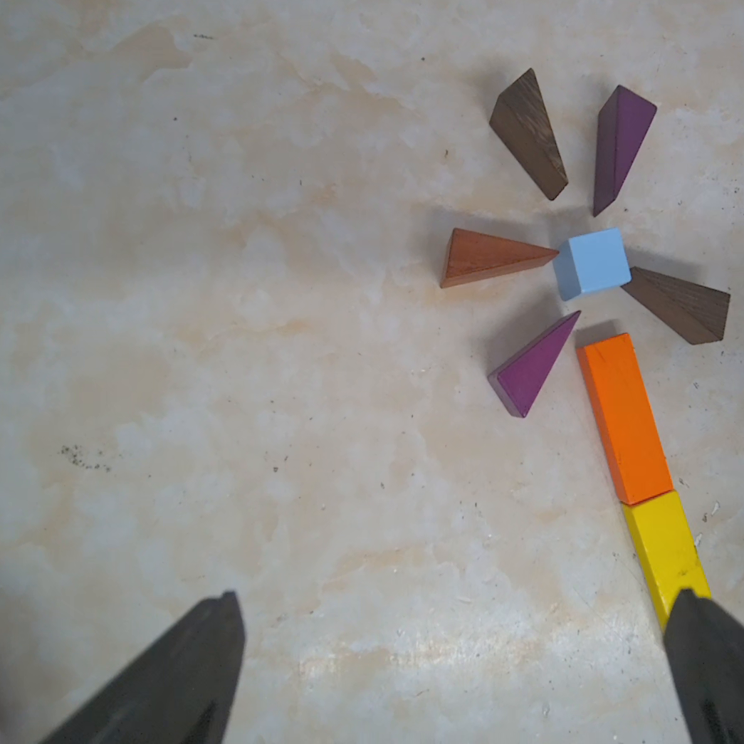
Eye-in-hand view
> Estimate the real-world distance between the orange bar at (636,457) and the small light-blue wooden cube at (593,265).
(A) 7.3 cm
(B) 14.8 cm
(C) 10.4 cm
(C)
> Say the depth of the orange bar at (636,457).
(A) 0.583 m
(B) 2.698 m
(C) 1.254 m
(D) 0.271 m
(D)
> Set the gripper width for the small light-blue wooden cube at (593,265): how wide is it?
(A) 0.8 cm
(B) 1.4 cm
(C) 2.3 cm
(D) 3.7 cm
(D)
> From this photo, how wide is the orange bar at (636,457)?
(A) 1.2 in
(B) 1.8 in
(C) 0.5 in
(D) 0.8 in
(A)
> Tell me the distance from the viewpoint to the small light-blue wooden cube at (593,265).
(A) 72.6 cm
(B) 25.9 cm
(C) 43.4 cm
(B)
